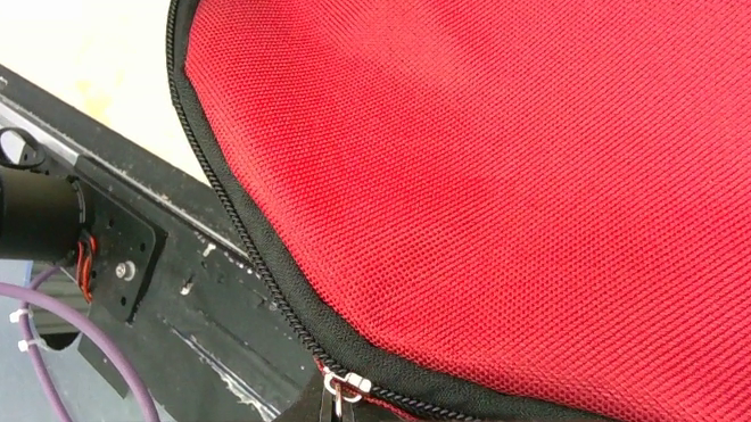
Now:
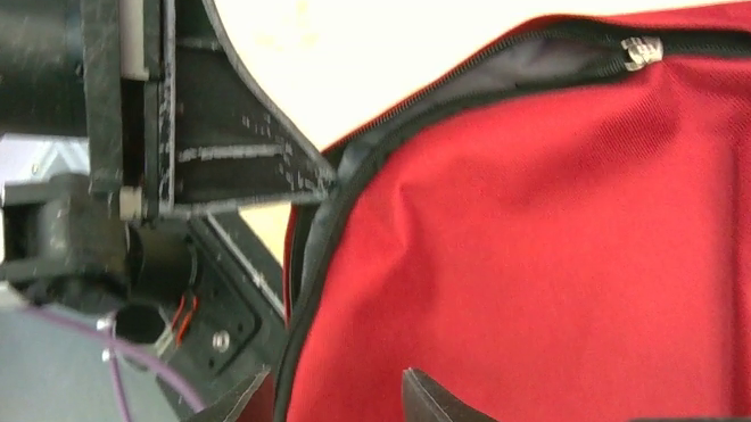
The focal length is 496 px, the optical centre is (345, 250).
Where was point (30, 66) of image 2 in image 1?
moved
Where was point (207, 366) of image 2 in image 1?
[120, 305]
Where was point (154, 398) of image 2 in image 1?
[81, 370]
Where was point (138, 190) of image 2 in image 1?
moved
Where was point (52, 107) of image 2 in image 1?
moved
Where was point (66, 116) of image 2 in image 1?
moved
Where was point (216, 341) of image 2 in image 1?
[121, 271]
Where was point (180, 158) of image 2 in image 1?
moved
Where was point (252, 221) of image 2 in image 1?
[133, 134]
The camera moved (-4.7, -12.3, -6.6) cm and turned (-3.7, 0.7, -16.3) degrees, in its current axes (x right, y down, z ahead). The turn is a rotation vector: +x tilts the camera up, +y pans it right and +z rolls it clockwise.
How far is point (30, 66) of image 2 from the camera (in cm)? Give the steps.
Match in image 1: it moved, so can't triangulate
Estimated depth ≈ 15.4 cm
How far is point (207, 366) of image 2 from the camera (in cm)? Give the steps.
Match in image 1: (120, 305)
Lens distortion: small
With the camera's turn undone = (120, 305) rotated by (3.7, -0.7, 16.3) degrees = (111, 207)
Parallax in y = 207 − 366 = -159 px
Pixels from centre = 207 − 250 = -43 px
Depth = (focal length × move down − pixels from centre × move ahead) ÷ parallax = (496 × (-12.3) − (-43) × (-6.6)) ÷ (-159) = (-6100.8 − 283.8) ÷ (-159) = -6384.6 ÷ (-159) = 40.2 cm
